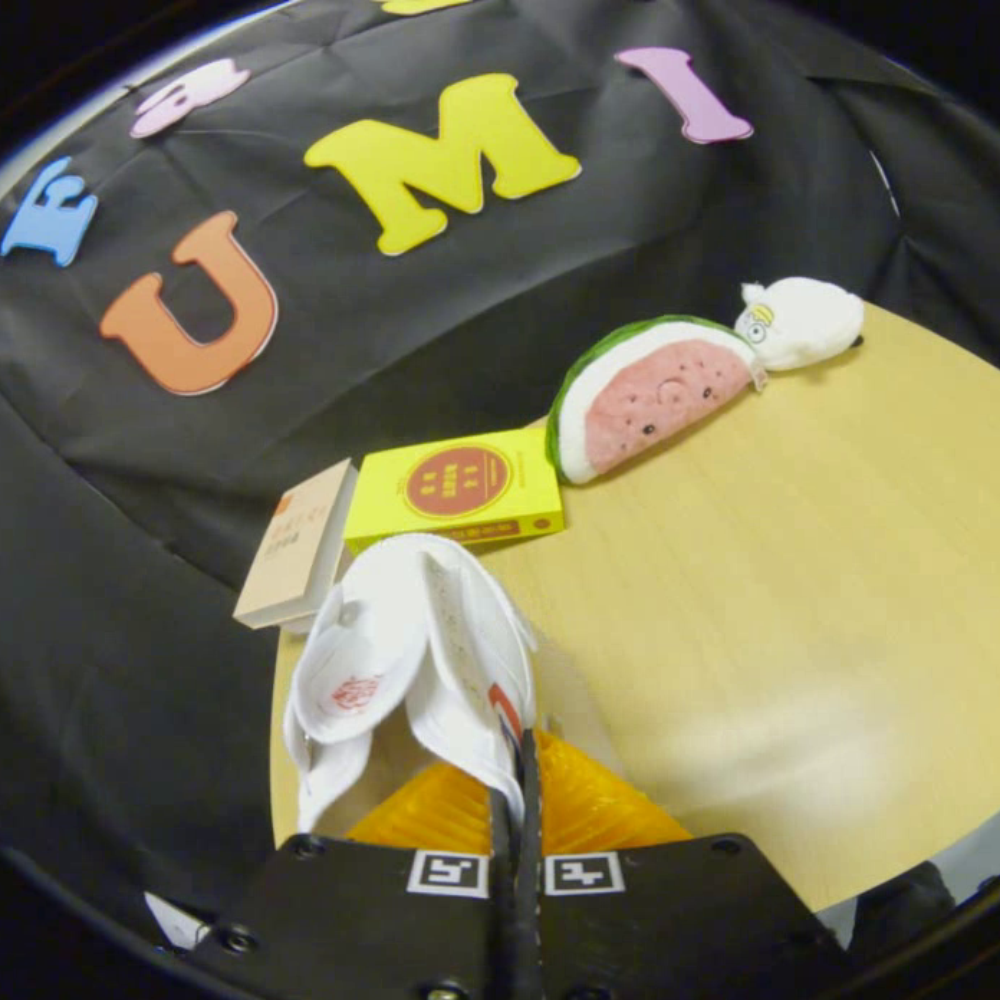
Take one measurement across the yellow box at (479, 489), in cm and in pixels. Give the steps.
True span ≈ 25.2 cm
Opposite edges: (349, 509), (556, 478)
Span in the image = sqrt((556 - 349)^2 + (509 - 478)^2) = 209 px
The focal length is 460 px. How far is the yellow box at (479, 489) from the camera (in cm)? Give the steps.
Distance = focal length * true span / span in the image = 460 * 25.2 / 209 = 55.5 cm
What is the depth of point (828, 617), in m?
0.327
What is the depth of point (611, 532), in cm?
50.2
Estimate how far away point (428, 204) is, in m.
0.499
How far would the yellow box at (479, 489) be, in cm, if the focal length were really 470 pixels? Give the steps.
Distance = focal length * true span / span in the image = 470 * 25.2 / 209 = 56.7 cm
